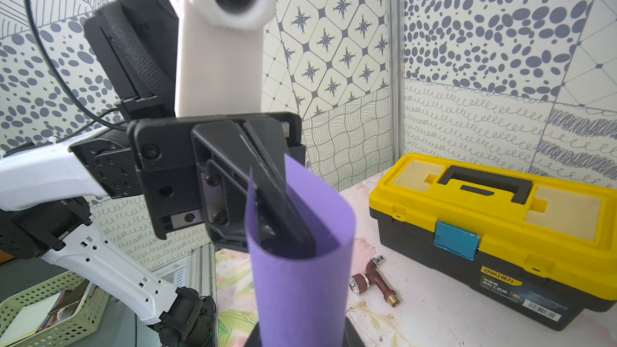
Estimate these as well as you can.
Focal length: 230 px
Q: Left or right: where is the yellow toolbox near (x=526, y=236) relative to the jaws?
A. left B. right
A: B.
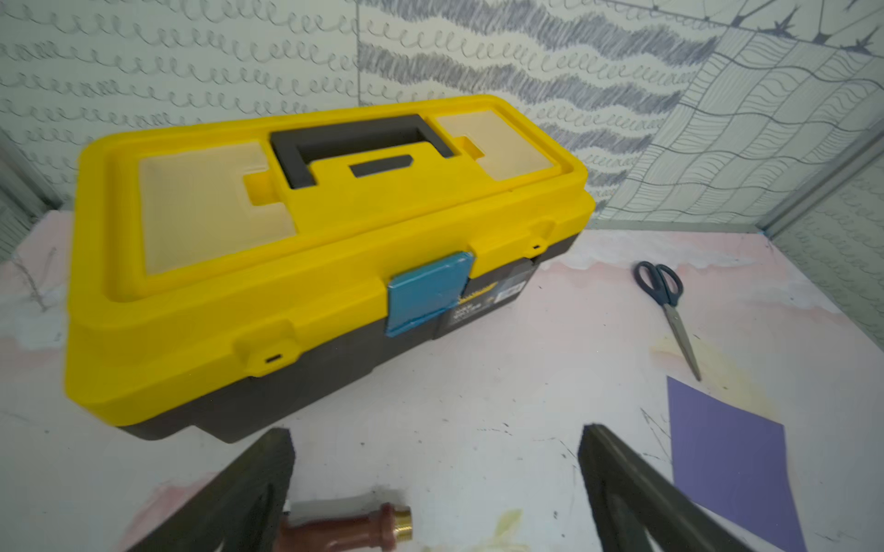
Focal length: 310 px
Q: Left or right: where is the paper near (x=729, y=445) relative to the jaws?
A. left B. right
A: B.
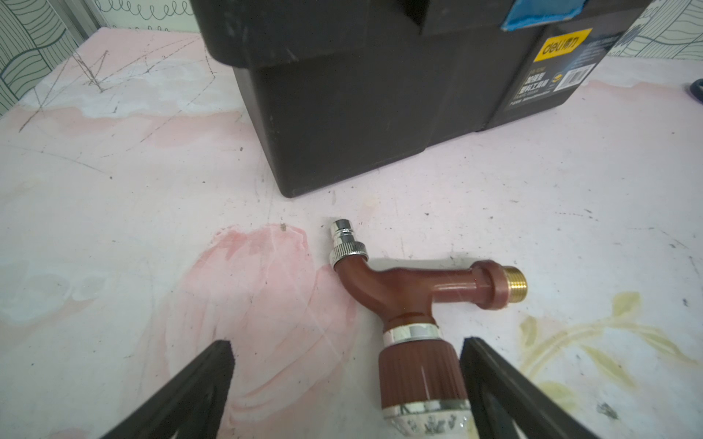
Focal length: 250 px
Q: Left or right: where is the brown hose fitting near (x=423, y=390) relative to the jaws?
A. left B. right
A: B.
